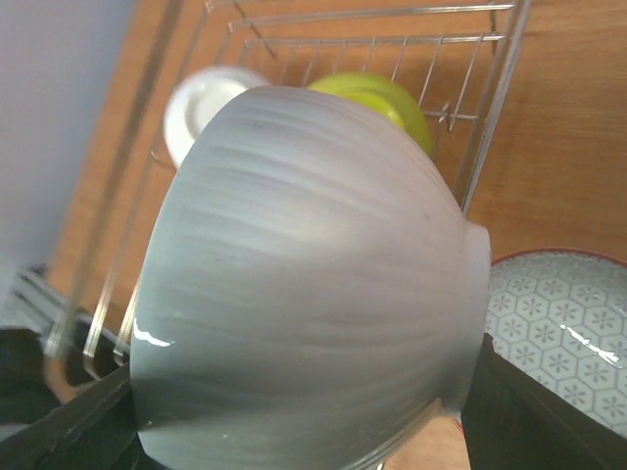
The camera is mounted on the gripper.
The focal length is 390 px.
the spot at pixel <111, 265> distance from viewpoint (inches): 20.5
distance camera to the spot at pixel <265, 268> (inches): 2.9
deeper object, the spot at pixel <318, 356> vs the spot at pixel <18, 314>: spot at pixel <18, 314>
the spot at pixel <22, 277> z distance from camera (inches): 25.9
